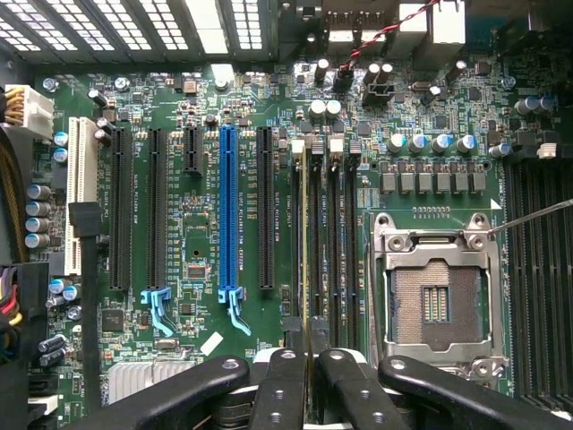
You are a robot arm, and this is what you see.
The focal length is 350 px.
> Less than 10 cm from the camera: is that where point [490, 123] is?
nope
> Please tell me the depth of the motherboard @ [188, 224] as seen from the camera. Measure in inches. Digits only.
8.1
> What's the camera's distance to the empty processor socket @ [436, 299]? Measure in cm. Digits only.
20.0
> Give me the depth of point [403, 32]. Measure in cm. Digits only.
18.7
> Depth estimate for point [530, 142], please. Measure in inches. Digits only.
8.1
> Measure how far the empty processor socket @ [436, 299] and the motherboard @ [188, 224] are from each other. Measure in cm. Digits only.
14.9
